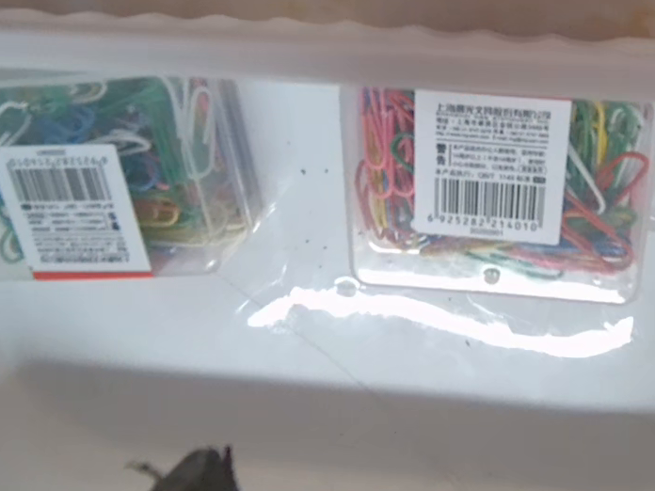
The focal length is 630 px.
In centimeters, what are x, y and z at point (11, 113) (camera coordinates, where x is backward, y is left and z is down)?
(-16.9, 7.1, -3.1)

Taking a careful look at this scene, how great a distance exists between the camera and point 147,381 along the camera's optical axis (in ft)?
0.75

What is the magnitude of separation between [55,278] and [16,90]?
0.150ft

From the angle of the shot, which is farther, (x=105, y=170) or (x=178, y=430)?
(x=178, y=430)

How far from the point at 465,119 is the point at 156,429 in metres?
0.15

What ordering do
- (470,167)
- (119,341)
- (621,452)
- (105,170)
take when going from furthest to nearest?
(119,341) → (621,452) → (105,170) → (470,167)

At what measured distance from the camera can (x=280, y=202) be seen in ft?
0.61

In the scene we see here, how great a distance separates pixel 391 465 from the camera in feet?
0.71

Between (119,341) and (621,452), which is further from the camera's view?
(119,341)

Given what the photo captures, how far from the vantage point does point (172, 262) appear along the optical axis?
17.8 centimetres

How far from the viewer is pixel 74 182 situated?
169 mm

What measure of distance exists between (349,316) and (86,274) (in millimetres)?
69

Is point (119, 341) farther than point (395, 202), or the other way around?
point (119, 341)

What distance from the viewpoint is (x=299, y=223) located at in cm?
18.7

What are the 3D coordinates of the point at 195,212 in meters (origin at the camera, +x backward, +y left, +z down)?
(-0.171, 0.031, -0.009)

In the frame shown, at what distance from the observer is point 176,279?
20.9 cm

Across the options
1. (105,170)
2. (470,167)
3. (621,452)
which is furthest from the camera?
(621,452)

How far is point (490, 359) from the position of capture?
0.616ft

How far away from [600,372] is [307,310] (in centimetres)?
8.8

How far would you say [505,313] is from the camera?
0.18 m

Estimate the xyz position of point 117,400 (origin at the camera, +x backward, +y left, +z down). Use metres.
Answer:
(-0.237, 0.063, 0.044)

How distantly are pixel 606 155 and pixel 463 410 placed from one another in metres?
0.09
